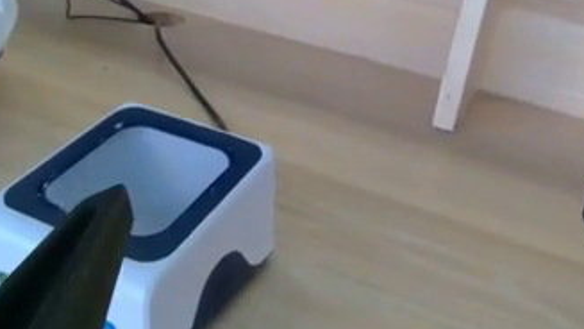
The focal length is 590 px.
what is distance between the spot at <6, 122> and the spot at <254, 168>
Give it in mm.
about 243 millimeters
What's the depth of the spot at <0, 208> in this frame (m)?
about 0.250 meters
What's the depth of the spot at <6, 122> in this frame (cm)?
about 43.0 centimeters
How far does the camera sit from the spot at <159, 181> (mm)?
about 266 millimeters
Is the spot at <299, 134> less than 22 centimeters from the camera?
no
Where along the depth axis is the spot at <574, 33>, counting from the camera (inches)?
about 18.6 inches
